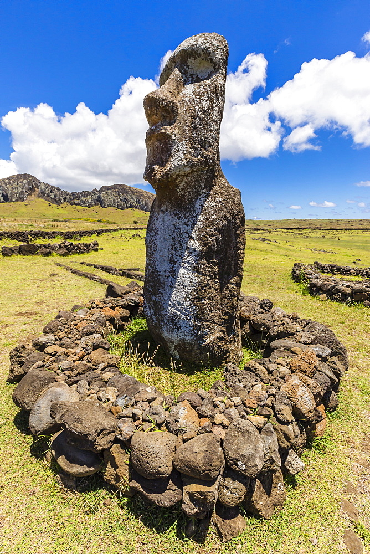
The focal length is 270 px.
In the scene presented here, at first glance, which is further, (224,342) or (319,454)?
(224,342)

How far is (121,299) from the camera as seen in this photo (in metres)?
7.14

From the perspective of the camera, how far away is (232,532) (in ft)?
8.69

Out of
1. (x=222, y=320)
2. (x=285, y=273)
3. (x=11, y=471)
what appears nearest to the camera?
(x=11, y=471)

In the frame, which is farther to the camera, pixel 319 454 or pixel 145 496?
pixel 319 454

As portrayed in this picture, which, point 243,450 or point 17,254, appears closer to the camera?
point 243,450

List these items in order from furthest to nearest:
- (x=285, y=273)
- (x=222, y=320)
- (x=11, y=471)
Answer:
(x=285, y=273) > (x=222, y=320) > (x=11, y=471)

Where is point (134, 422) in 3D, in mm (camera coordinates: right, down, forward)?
(-579, 1662, 3117)

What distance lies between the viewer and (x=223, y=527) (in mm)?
2670

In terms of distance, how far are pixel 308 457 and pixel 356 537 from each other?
2.90 ft

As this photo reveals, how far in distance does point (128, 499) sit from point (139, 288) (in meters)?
5.97

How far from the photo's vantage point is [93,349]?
4.79m

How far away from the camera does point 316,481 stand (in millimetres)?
3199

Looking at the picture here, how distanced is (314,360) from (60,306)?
25.2ft

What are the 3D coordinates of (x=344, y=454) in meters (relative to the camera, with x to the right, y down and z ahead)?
(2.09, 2.32, 3.56)

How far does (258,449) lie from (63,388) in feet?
8.38

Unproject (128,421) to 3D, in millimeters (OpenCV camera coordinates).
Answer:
(-637, 1641, 3090)

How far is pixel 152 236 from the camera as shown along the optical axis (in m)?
5.06

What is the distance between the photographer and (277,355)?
4586mm

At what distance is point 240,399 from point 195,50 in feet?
17.4

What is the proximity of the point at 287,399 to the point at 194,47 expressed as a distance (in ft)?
17.8

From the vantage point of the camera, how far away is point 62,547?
2.52 metres

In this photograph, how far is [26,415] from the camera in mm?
4004
